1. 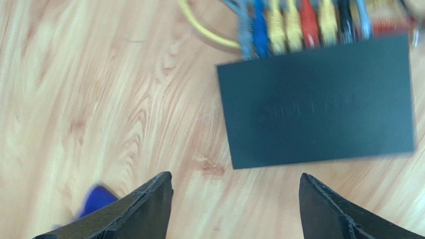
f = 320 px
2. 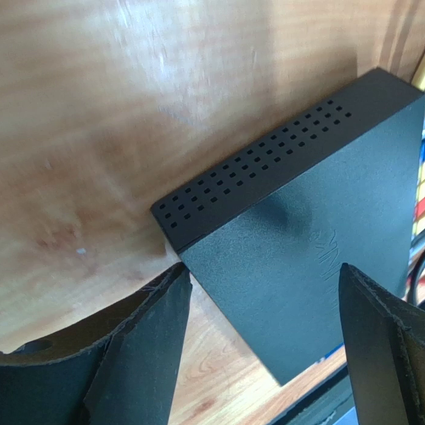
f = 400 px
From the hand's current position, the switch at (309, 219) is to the right.
